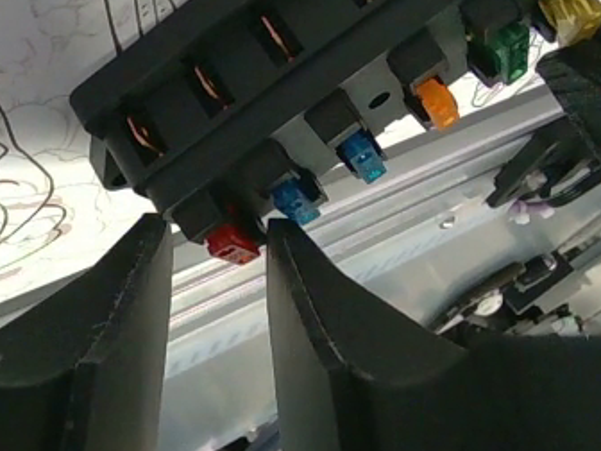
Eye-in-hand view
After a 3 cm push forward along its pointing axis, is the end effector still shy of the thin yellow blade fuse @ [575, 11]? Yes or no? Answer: no
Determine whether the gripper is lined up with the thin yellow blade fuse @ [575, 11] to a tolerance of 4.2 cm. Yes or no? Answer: no
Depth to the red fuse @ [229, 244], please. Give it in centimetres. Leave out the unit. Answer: 13.0
